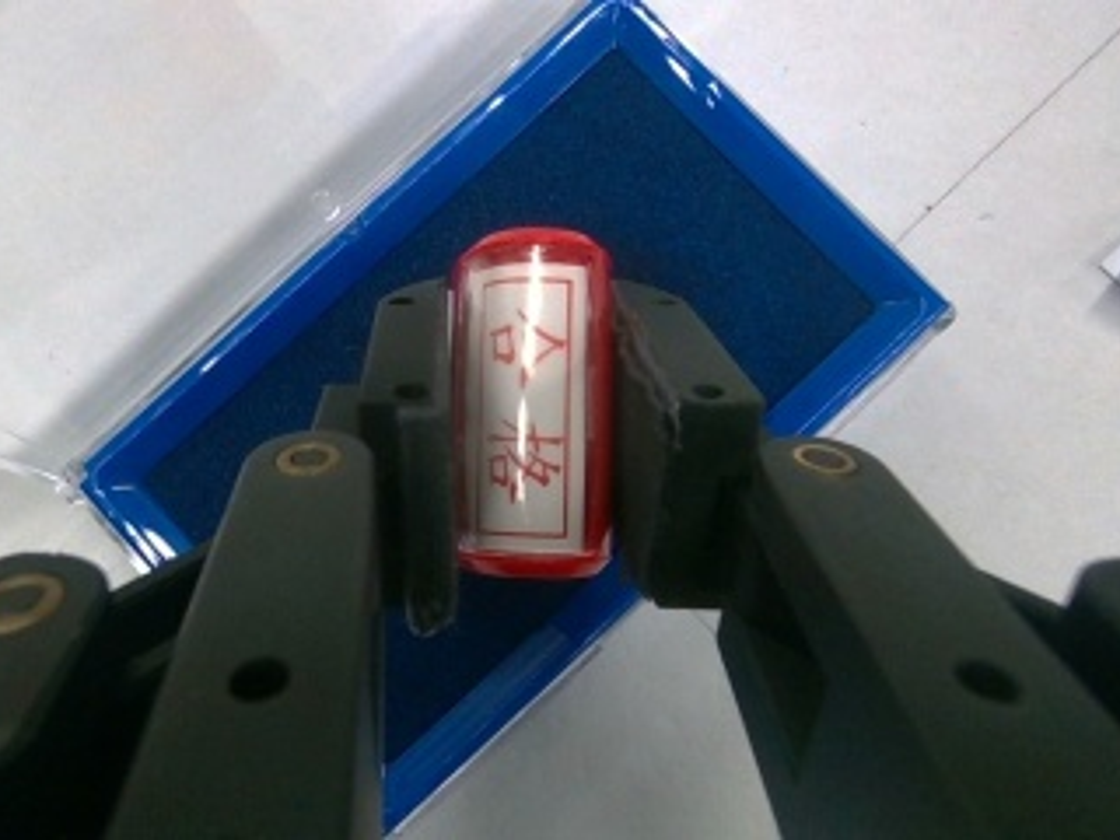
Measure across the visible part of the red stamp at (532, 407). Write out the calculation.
True size ≈ 4.7 cm
Endpoints: (532, 229), (532, 575)
Size in the image = 575 − 229 = 346 px
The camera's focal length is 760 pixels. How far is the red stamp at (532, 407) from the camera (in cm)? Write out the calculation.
Distance from the camera = focal length × true size / size in the image = 760 × 4.7 / 346 = 10.3 cm
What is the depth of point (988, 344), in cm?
14.4
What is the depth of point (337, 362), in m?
0.134
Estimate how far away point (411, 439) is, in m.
0.083
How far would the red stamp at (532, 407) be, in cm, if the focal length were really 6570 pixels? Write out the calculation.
Distance from the camera = focal length × true size / size in the image = 6570 × 4.7 / 346 = 89.2 cm
